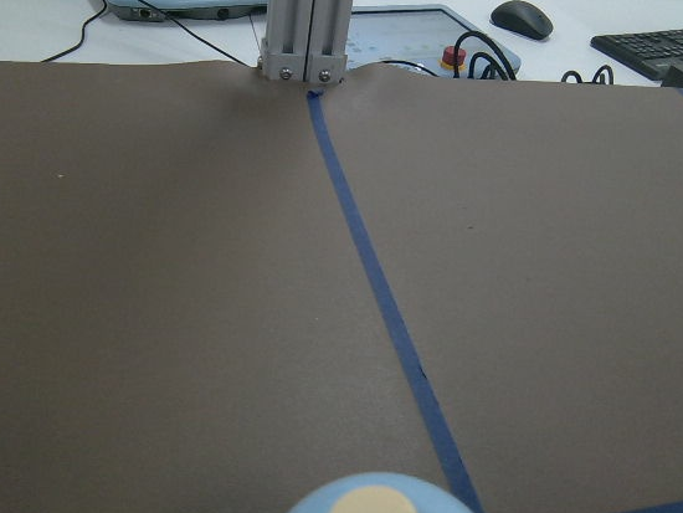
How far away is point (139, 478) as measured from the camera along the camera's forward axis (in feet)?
0.70

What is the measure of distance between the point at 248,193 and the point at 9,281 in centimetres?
14.0

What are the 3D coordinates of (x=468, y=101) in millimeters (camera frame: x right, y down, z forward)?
(110, -135, 502)

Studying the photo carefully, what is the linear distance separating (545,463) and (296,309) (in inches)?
5.25

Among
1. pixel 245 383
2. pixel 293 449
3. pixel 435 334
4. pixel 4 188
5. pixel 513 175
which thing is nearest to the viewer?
pixel 293 449

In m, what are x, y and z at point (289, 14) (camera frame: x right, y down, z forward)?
(-0.039, -0.182, 0.435)

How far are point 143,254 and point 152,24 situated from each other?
573 mm

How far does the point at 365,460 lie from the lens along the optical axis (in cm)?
23.3

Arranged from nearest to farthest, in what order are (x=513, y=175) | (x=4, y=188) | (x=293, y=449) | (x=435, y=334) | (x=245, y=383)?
(x=293, y=449)
(x=245, y=383)
(x=435, y=334)
(x=4, y=188)
(x=513, y=175)

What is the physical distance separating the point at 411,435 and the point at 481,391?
4.4cm

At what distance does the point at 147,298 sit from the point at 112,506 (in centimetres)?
10.3

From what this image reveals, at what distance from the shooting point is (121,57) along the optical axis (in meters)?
0.68

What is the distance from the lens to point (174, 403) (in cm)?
24.0

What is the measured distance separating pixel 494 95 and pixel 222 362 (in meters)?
0.38

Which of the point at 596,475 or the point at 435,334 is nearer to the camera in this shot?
the point at 596,475

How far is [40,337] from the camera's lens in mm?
255

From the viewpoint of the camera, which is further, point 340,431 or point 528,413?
point 528,413

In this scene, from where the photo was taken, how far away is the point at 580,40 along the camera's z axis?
37.93 inches

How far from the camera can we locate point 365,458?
234mm

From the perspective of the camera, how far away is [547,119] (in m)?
0.50

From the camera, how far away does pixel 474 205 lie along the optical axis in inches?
15.07

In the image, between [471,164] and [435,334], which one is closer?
[435,334]

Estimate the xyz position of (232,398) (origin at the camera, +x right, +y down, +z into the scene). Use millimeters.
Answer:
(-47, 61, 246)
